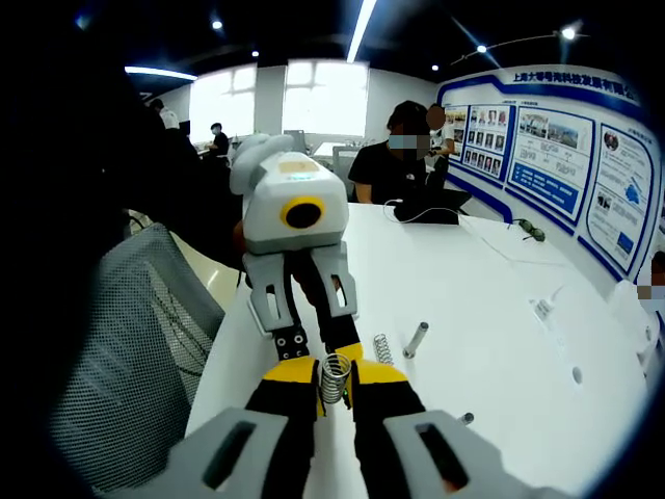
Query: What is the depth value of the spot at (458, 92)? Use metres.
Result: 2.600 metres.
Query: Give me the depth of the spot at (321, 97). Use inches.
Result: 136.8 inches.
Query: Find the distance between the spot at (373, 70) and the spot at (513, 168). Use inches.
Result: 129.8 inches.
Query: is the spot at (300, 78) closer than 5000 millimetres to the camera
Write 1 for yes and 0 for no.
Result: 1
